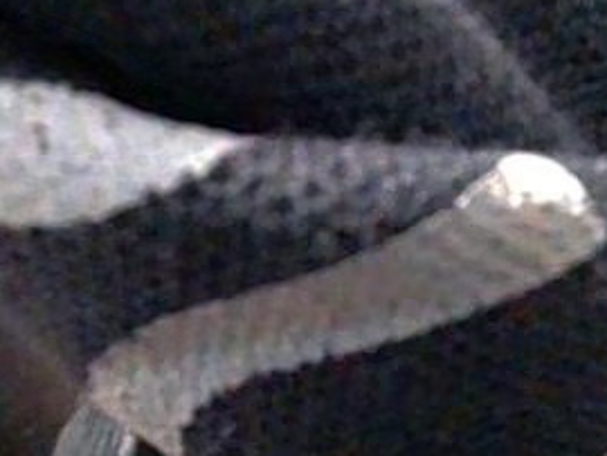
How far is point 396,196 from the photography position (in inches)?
2.00

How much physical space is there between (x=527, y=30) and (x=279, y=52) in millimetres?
15

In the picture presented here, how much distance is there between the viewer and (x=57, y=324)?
0.055m

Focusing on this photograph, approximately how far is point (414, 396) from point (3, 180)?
27 millimetres

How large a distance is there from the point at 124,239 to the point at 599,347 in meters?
0.028

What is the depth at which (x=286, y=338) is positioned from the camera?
53 mm

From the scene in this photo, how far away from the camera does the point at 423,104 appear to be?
5.2 centimetres

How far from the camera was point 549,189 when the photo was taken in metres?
0.050

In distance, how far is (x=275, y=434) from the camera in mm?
54

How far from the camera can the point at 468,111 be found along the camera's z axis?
5.3 cm

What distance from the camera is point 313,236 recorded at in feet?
0.168

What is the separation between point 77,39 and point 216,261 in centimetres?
1.5

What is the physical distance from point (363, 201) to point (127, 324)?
0.016 meters

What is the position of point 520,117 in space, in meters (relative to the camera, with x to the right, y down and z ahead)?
(0.013, -0.006, 0.054)

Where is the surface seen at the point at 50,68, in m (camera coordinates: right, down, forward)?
(-0.014, -0.009, 0.052)

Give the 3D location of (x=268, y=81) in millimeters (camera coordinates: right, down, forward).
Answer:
(-2, -8, 51)

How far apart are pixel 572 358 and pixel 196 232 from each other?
0.023 metres

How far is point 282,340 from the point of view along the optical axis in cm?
5.3
